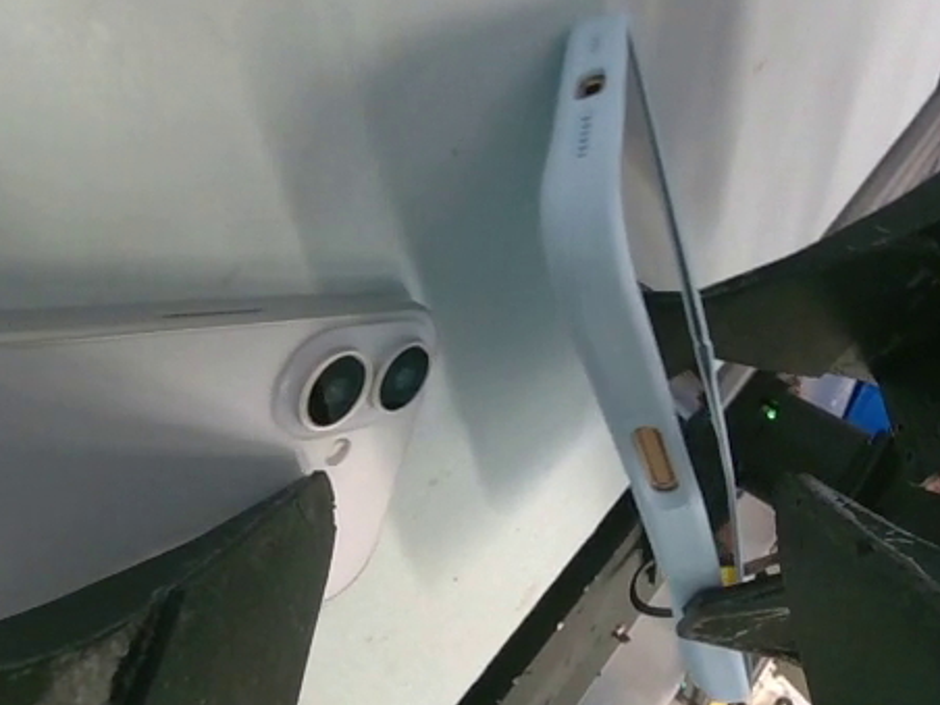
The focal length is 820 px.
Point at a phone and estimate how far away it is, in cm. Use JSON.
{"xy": [606, 204], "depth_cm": 12.2}
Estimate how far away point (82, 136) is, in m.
0.095
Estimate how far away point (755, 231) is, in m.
0.332
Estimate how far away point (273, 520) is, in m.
0.122
